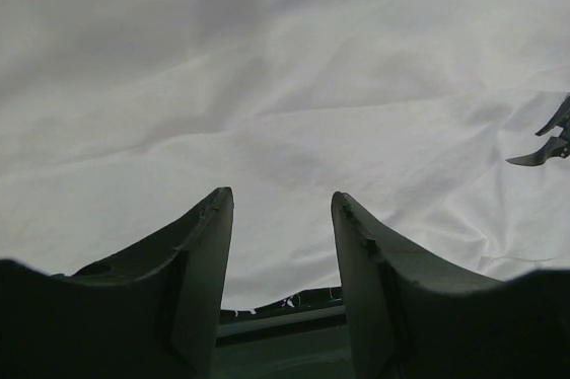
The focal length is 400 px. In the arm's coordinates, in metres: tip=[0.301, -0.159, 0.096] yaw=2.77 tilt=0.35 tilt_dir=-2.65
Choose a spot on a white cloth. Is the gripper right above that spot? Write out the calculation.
White cloth: at (291, 53)
Spot straight below the gripper: (250, 102)
Error right in the image: about 0.022 m
Error up in the image: about 0.027 m
Image right, in the arm's axes = (cos(yaw), sin(yaw)) = (cos(2.77), sin(2.77)) = (-0.932, 0.363)
Image up, in the arm's axes = (-sin(yaw), cos(yaw)) = (-0.363, -0.932)
Move = error right * image right + error up * image up = 0.022 * (-0.932, 0.363) + 0.027 * (-0.363, -0.932) = (-0.030, -0.017) m
Target = tip + move = (0.301, -0.159) + (-0.030, -0.017) = (0.271, -0.176) m
Distance to move = sqrt((-0.030)^2 + (-0.017)^2) = 0.034 m
Lined up (within 0.02 m)? 0.034 >= 0.02, so no
